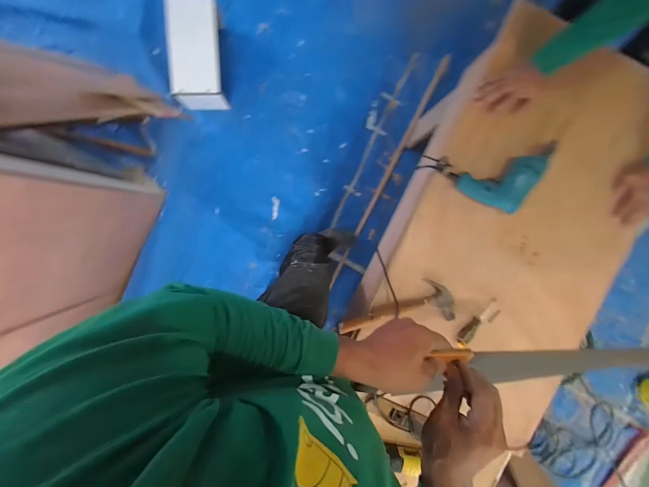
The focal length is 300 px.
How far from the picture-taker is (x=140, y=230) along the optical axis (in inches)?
49.70

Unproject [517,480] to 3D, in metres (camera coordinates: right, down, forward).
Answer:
(0.732, 0.903, 1.142)

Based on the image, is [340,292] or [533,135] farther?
[340,292]

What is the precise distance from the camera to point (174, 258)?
1.36m

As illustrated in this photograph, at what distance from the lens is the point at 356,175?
1441mm

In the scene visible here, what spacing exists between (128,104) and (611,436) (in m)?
2.85

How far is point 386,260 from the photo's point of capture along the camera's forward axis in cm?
85.7

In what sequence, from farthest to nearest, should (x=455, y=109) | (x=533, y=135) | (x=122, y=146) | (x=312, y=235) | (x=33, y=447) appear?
(x=122, y=146)
(x=312, y=235)
(x=455, y=109)
(x=533, y=135)
(x=33, y=447)

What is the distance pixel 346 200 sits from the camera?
1441 mm

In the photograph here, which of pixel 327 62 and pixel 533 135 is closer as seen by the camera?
pixel 533 135

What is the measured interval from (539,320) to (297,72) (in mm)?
1340

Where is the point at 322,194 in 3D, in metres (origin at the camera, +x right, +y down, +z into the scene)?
(-0.009, -0.229, 1.397)

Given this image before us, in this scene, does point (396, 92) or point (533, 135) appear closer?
point (533, 135)

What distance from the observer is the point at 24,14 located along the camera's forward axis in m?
1.27

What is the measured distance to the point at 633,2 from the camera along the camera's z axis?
0.57 meters

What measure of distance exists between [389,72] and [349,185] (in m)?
0.56

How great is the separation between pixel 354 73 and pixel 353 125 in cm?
23.7

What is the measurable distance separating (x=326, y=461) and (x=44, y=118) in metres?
1.22

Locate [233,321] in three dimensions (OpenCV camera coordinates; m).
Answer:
(-0.099, 0.086, 0.329)

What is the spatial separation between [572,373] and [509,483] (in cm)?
67.5

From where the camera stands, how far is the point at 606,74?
82.3 centimetres

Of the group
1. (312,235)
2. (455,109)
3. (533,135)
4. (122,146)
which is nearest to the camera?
(533,135)

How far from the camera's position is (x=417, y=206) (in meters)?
0.84
